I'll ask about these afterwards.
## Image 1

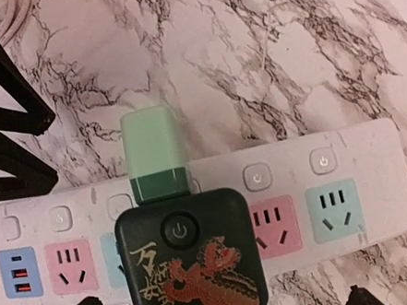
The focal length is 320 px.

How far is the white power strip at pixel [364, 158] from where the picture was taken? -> That's 18.3 centimetres.
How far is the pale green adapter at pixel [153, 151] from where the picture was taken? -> Maybe 14.6 centimetres.
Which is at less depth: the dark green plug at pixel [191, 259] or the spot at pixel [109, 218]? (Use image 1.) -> The closer one is the dark green plug at pixel [191, 259].
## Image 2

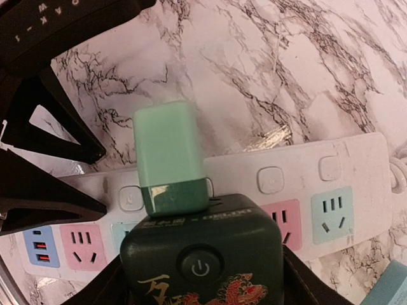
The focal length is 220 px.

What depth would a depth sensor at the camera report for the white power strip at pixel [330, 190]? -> It's 12.2 centimetres away.
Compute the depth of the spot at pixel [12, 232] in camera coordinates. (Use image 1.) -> The spot at pixel [12, 232] sits about 18.5 centimetres away.
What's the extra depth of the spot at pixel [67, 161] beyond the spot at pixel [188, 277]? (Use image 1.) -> Roughly 10.4 centimetres.
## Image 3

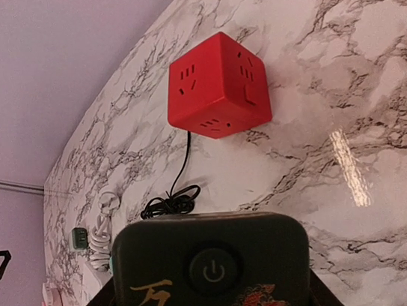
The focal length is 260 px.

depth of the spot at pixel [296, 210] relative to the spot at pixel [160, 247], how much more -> About 10.7 centimetres.
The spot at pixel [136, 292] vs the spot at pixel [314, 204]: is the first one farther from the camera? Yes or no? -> No
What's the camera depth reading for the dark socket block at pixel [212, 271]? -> Looks like 6.2 centimetres.
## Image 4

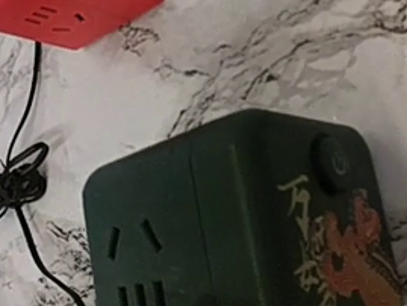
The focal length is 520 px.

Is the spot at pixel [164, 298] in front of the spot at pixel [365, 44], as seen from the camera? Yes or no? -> Yes
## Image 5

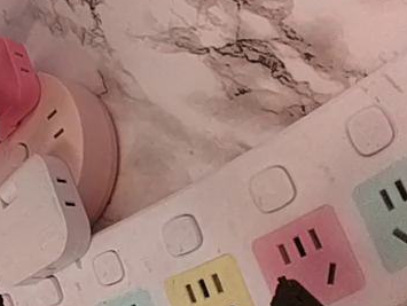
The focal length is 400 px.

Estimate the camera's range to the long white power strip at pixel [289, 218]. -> Around 14.4 centimetres.
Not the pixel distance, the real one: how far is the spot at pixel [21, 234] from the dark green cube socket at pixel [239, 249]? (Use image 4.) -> Roughly 20.4 centimetres in a straight line.
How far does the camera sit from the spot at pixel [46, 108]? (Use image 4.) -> About 25.8 centimetres.
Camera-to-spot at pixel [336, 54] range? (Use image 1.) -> Roughly 23.0 centimetres from the viewpoint.
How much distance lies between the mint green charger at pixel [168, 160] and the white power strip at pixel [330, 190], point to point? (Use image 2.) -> Roughly 10.7 centimetres.
